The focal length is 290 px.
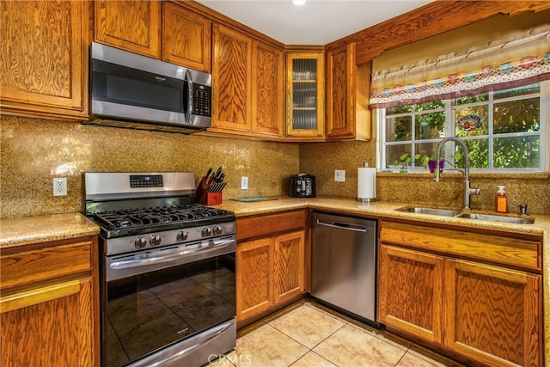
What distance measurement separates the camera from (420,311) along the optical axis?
5.97 ft

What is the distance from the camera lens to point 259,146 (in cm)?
284

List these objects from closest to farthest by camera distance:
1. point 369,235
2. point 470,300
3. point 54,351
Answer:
point 54,351 < point 470,300 < point 369,235

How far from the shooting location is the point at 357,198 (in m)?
2.52

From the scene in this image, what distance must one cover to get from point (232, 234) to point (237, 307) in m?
0.54

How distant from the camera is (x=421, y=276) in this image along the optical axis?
1813mm

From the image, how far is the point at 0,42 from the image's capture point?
1.34 meters

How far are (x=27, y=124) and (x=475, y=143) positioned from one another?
3020 mm

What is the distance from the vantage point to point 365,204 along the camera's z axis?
2.30 m

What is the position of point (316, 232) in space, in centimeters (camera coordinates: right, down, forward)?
(35, 41, 237)

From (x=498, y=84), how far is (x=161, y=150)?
2.42 meters

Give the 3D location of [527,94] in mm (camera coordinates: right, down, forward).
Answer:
(1735, -615, 1968)

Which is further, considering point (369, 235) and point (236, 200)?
point (236, 200)

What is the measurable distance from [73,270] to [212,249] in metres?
0.69

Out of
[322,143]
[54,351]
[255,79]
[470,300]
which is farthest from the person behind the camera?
[322,143]

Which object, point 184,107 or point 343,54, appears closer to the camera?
point 184,107

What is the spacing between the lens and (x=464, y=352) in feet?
5.38

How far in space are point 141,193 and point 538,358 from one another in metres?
2.43

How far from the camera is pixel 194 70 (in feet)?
6.40

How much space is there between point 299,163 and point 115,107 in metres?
2.00

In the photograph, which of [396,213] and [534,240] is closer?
[534,240]

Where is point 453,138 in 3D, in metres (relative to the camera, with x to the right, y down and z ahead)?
(1.26, -0.31, 2.02)

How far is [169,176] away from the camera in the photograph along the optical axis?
2146mm
